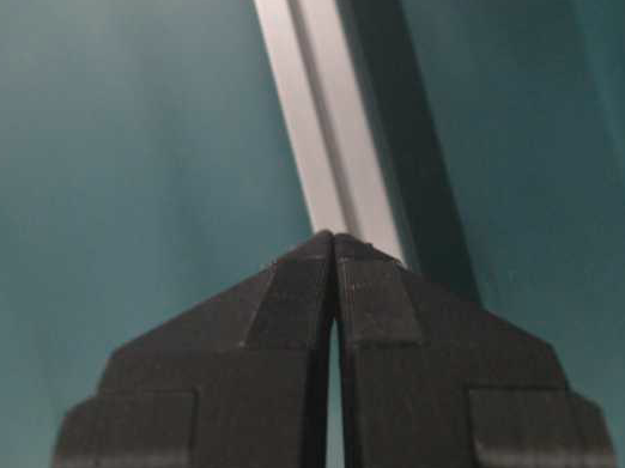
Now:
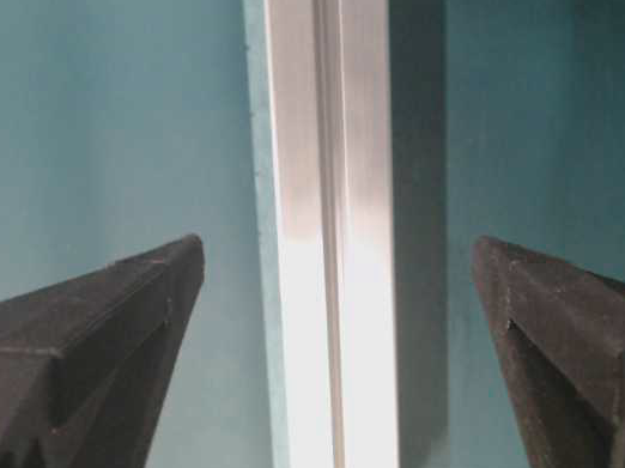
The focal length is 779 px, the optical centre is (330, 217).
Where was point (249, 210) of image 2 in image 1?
[307, 223]
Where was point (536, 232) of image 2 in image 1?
[526, 193]
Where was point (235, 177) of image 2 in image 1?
[293, 202]
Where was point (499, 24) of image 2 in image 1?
[455, 49]
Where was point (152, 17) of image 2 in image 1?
[219, 104]
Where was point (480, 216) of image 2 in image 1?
[478, 190]
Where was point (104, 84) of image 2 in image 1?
[194, 156]
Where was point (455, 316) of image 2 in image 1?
[480, 274]
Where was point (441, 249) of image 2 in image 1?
[455, 222]
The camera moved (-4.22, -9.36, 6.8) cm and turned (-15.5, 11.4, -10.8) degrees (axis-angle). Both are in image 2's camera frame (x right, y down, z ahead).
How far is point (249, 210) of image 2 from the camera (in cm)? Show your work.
Same point in image 1: (307, 223)
Lens distortion: small
Corrected for the turn = (307, 223) rotated by (15.5, -11.4, 10.8) degrees = (165, -15)
Parallax in y = -15 − 210 = -225 px
Pixels from centre = -15 − 217 = -232 px
Depth = (focal length × move down − pixels from centre × move ahead) / parallax = (779 × (-9.36) − (-232) × 6.8) / (-225) = (-7291.44 − (-1577.6)) / (-225) = -5713.84 / (-225) = 25.4 cm
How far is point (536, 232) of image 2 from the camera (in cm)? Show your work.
Same point in image 1: (526, 193)
Lens distortion: small
Corrected for the turn = (526, 193) rotated by (15.5, -11.4, 10.8) degrees = (393, 3)
Parallax in y = 3 − 232 = -229 px
Pixels from centre = 3 − 217 = -214 px
Depth = (focal length × move down − pixels from centre × move ahead) / parallax = (779 × (-9.36) − (-214) × 6.8) / (-229) = (-7291.44 − (-1455.2)) / (-229) = -5836.24 / (-229) = 25.5 cm
